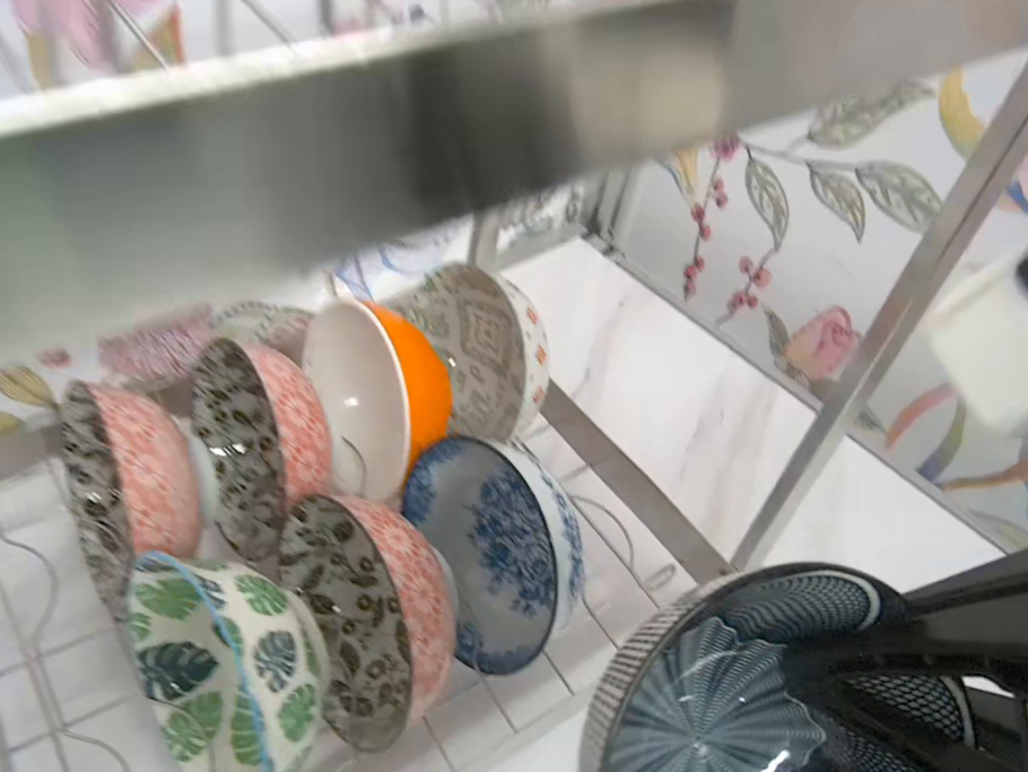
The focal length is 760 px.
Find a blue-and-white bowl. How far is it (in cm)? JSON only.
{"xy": [487, 504], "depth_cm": 41.3}
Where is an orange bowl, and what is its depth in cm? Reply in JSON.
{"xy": [427, 386], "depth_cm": 41.7}
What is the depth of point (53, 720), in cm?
40.2
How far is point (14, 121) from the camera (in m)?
0.083
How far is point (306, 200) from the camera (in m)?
0.108
